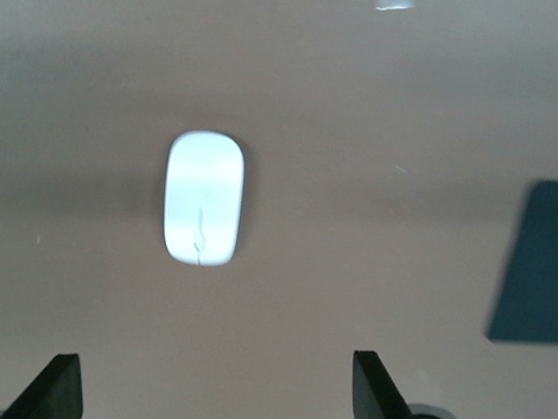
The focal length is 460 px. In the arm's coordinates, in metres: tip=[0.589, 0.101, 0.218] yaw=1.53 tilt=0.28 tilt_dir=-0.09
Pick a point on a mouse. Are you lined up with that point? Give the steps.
Mouse: pixel (205, 160)
Spot straight below the gripper: (238, 170)
Offset right in the image ≈ -0.024 m
Offset up in the image ≈ 0.008 m
Image right, in the arm's axes = (cos(yaw), sin(yaw)) = (cos(1.53), sin(1.53)) = (0.041, 0.999)
Image up, in the arm's axes = (-sin(yaw), cos(yaw)) = (-0.999, 0.041)
Move = offset right × image right + offset up × image up = -0.024 × (0.041, 0.999) + 0.008 × (-0.999, 0.041) = (-0.009, -0.024) m
New position = tip + move = (0.589, 0.101) + (-0.009, -0.024) = (0.580, 0.077) m
Length of the move = √((-0.009)² + (-0.024)²) = 0.026 m
Lined up (within 0.02 m)? 0.026 ≥ 0.02, so no
